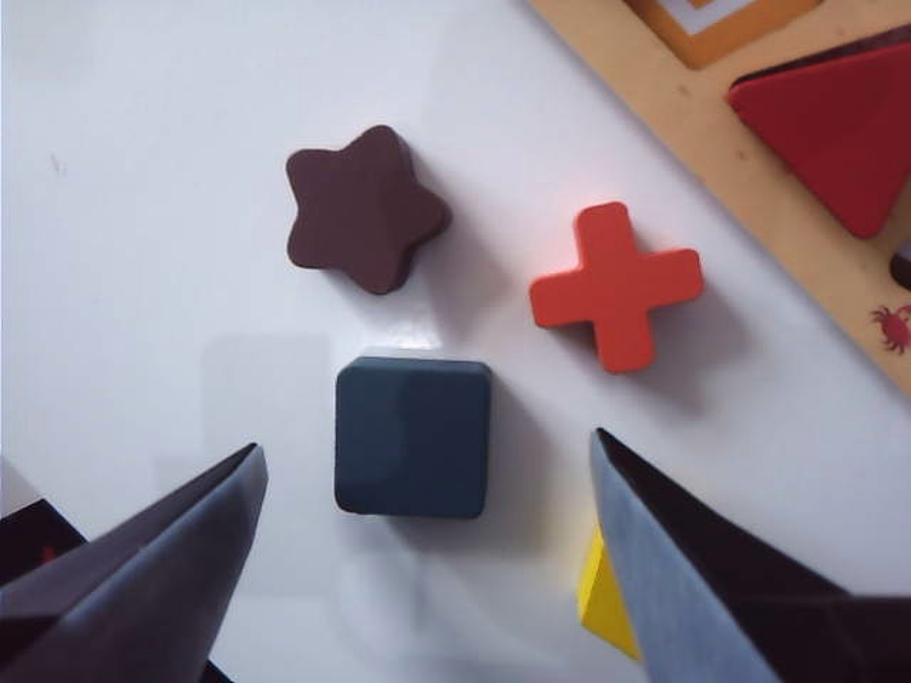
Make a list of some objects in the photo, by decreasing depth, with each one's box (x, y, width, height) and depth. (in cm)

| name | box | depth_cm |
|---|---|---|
| yellow block | [576, 528, 65, 131] | 14.8 |
| dark blue square block | [335, 357, 156, 161] | 14.4 |
| brown star block | [286, 125, 164, 170] | 13.8 |
| red cross block | [530, 202, 173, 171] | 13.6 |
| wooden puzzle board | [530, 0, 381, 393] | 13.2 |
| red triangle block | [727, 28, 184, 210] | 11.6 |

